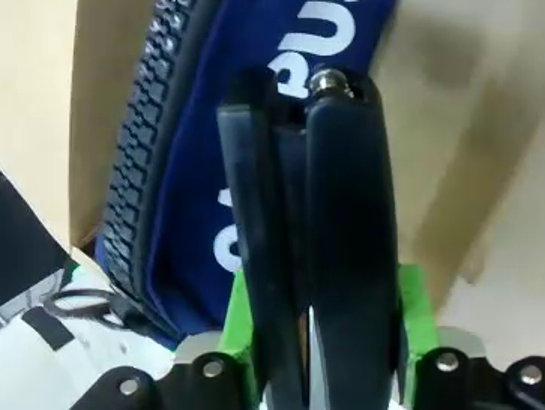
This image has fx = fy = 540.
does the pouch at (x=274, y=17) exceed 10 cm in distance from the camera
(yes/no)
yes
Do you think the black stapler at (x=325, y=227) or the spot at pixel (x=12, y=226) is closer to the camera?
the black stapler at (x=325, y=227)
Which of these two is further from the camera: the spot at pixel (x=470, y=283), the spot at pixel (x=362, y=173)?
the spot at pixel (x=470, y=283)
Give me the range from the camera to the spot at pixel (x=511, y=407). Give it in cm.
around 9.3 cm
